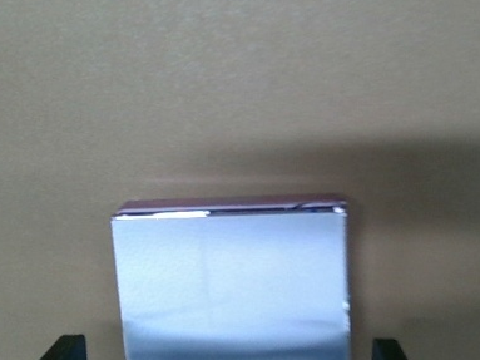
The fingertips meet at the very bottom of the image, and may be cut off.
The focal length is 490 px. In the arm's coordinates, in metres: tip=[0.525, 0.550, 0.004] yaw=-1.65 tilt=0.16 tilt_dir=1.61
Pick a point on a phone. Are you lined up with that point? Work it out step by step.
Phone: pixel (233, 296)
Going straight down, the gripper lands at: (234, 350)
Offset right in the image: about 0.003 m
Offset up in the image: about 0.024 m
Image right, in the arm's axes = (cos(yaw), sin(yaw)) = (cos(-1.65), sin(-1.65)) = (-0.079, -0.997)
Image up, in the arm's axes = (-sin(yaw), cos(yaw)) = (0.997, -0.079)
Move = offset right * image right + offset up * image up = 0.003 * (-0.079, -0.997) + 0.024 * (0.997, -0.079) = (0.024, -0.005) m
Goal = tip + move = (0.525, 0.550) + (0.024, -0.005) = (0.549, 0.545) m
Distance to move = sqrt(0.024^2 + (-0.005)^2) = 0.025 m
Lined up (within 0.02 m)? 0.025 >= 0.02, so no
